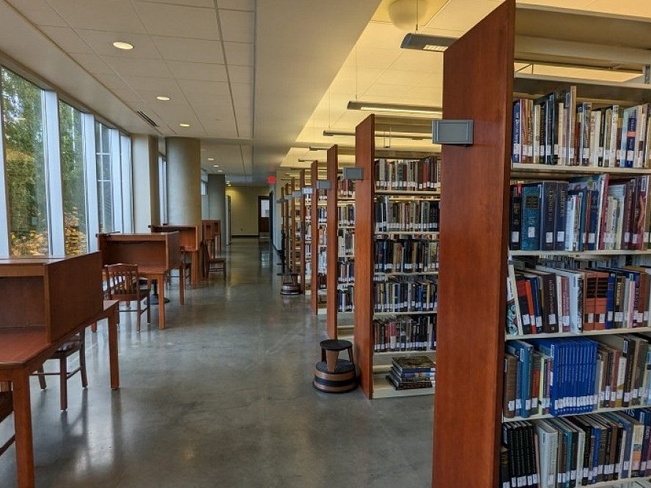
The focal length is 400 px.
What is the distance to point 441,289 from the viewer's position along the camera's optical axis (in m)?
2.11

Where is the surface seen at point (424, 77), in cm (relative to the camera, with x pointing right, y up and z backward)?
(132, 221, -527)

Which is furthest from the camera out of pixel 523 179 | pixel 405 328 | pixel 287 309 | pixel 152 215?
pixel 152 215

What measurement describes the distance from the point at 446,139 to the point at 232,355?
3.52m

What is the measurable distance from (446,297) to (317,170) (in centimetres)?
469

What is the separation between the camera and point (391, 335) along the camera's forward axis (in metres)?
3.73

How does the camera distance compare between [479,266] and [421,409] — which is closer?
[479,266]

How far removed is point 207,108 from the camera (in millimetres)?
5953

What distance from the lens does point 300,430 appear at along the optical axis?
2.93 meters

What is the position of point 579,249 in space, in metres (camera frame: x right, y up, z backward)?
(1.16, -0.03, -1.80)

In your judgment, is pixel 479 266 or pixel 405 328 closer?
pixel 479 266

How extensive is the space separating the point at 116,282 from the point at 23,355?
3.14 meters

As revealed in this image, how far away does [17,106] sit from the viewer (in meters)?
4.49

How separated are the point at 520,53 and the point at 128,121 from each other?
6.62 meters

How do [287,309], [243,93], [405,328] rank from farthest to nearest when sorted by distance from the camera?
[287,309] → [243,93] → [405,328]

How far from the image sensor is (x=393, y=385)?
3.58m

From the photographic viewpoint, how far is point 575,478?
1.90m

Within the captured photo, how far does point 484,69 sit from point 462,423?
5.29ft

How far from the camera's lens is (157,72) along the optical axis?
4.40 metres

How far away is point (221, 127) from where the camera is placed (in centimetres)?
738

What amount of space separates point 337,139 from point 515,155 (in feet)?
29.1

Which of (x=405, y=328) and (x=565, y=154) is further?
(x=405, y=328)

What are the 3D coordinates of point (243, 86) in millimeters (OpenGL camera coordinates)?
(-983, 1898, -4861)
